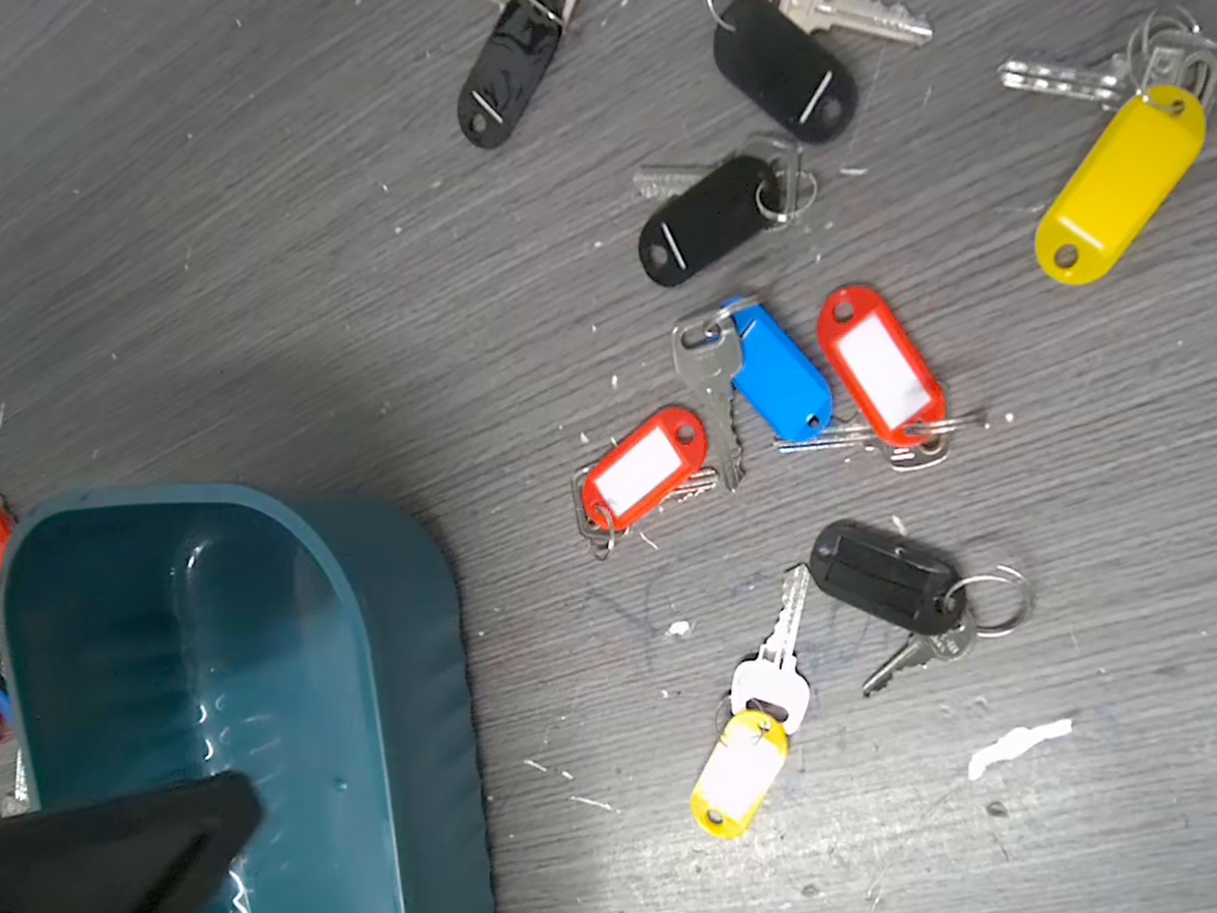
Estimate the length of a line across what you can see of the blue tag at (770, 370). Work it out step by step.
Physical size ≈ 3.8 cm
Edge pixels: (741, 335), (822, 431)
Apparent size = √((822 − 741)² + (431 − 335)²) = 126 px
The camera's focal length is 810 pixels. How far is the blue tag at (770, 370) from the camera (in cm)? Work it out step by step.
Distance = focal length × physical size / apparent size = 810 × 3.8 / 126 = 24.4 cm
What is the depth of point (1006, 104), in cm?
22.2
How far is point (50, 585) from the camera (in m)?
0.288
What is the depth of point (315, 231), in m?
0.307
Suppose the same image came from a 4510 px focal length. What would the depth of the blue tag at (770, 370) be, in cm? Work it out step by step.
Distance = focal length × physical size / apparent size = 4510 × 3.8 / 126 = 136.0 cm
